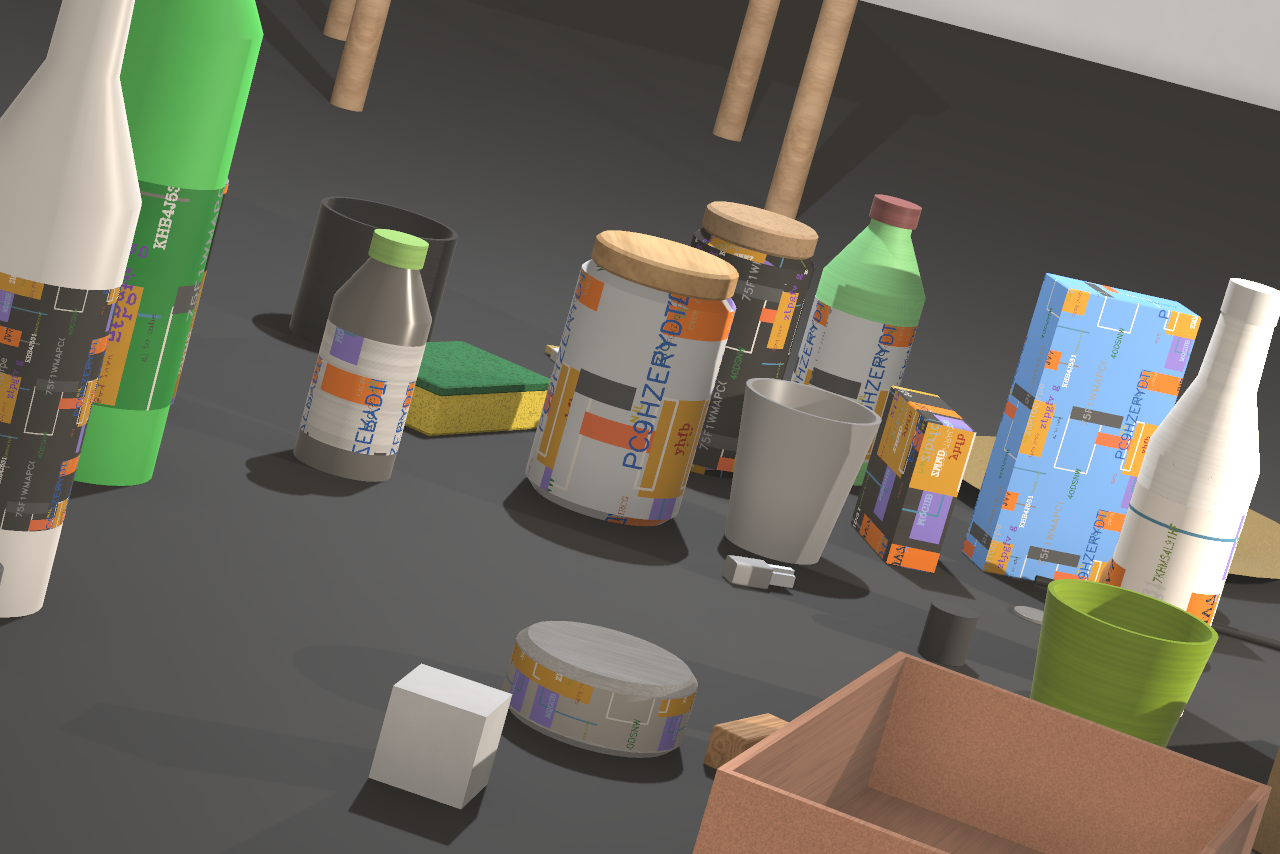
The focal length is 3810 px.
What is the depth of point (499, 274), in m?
2.67
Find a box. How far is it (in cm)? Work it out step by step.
Location: (1077, 429)
Opposite edges: (1039, 574), (1125, 290)
Span in the image = √((1125 - 1039)² + (574 - 290)²) = 297 px
Real span ≈ 17.4 cm
Depth = focal length · real span / span in the image = 3810 · 17.4 / 297 = 223.2 cm
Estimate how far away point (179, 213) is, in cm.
186.2
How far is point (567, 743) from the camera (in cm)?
169.3
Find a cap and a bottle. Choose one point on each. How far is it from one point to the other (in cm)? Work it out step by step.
Cap: pixel (947, 633), depth ≈ 198.9 cm
Bottle: pixel (1201, 466), depth ≈ 197.2 cm
Gap in the image plane ≈ 15.7 cm
Depth gap = 198.9 - 197.2 = 1.7 cm
Total distance = √(gap in the image plane² + depth gap²) = √(15.7² + 1.7²) = 15.8 cm
